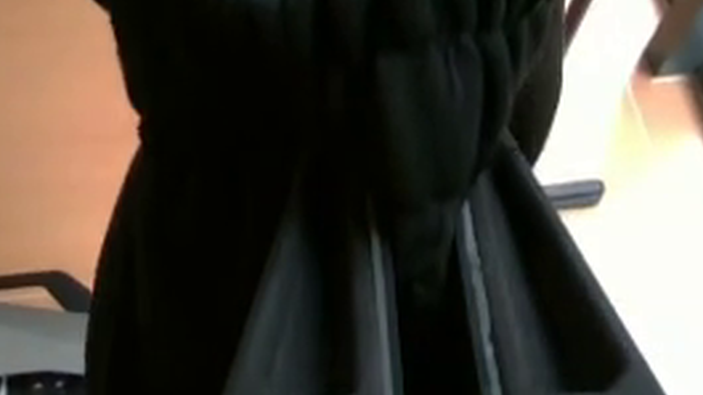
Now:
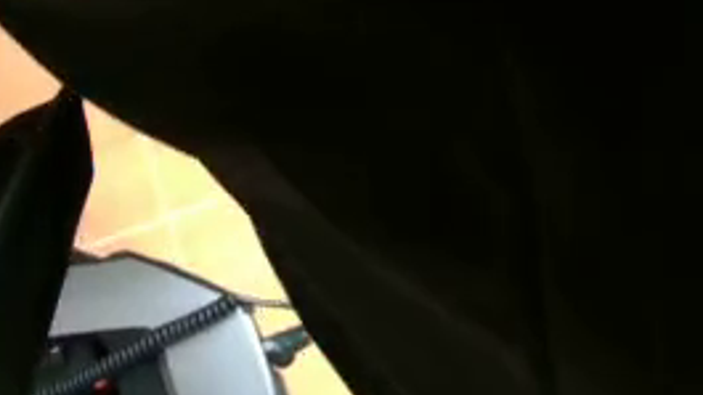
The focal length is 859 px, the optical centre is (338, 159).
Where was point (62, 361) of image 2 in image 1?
out of view
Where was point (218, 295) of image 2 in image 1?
hidden
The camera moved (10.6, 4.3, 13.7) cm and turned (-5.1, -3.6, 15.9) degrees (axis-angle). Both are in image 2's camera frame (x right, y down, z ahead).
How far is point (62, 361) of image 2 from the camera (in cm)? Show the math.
Same point in image 1: out of view, so can't triangulate
Estimated depth ≈ 88.7 cm
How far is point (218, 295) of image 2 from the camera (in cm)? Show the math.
Same point in image 1: hidden, so can't triangulate
Estimated depth ≈ 88.0 cm
